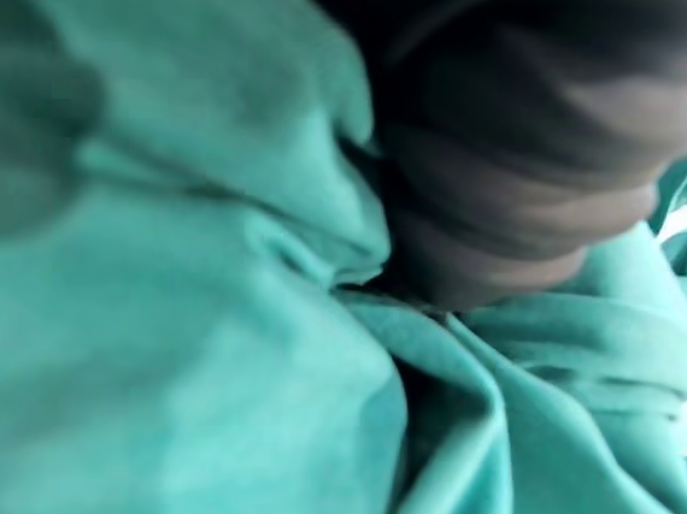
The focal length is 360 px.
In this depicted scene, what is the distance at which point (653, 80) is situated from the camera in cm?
5.8

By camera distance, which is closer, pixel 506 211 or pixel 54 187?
pixel 54 187

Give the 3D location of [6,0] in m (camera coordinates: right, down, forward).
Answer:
(-0.046, -0.035, 0.053)

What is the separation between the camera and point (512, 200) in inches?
2.87

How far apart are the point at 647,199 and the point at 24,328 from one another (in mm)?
115

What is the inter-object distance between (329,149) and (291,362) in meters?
0.037

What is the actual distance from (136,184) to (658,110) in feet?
0.286

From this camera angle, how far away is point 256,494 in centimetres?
6.8

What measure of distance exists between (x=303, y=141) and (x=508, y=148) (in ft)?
0.127

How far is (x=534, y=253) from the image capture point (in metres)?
0.080

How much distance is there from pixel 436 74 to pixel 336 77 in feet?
0.063

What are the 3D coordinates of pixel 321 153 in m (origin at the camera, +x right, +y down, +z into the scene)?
(-0.004, -0.018, 0.063)

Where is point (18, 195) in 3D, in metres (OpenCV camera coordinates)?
(-0.043, -0.008, 0.051)

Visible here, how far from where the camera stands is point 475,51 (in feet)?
0.201

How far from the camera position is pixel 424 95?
7.0cm

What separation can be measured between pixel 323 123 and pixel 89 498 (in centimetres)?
6.9

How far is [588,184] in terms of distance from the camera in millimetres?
71

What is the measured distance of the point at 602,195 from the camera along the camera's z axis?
7.5 centimetres

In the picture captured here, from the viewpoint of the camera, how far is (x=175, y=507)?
65 mm
